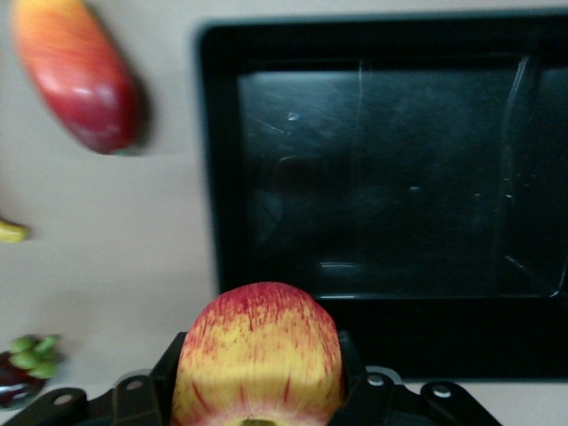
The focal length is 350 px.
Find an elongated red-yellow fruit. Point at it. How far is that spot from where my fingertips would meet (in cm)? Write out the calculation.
Where the fingertips would meet: at (265, 346), depth ≈ 16.4 cm
Elongated red-yellow fruit: at (80, 80), depth ≈ 23.6 cm
Ahead = object depth - fingertip depth = 23.6 - 16.4 = 7.2 cm
Right of the fingertips ≈ -13.2 cm
Down from the fingertips ≈ -15.7 cm
Total distance = √(ahead² + right² + down²) = √(7.2² + (-13.2)² + (-15.7)²) = 21.7 cm
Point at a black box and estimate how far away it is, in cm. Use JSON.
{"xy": [214, 177], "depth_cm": 21.4}
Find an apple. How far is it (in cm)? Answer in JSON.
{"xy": [257, 346], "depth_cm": 12.4}
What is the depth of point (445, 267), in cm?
32.8
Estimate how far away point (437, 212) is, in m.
0.311
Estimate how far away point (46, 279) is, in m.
0.348
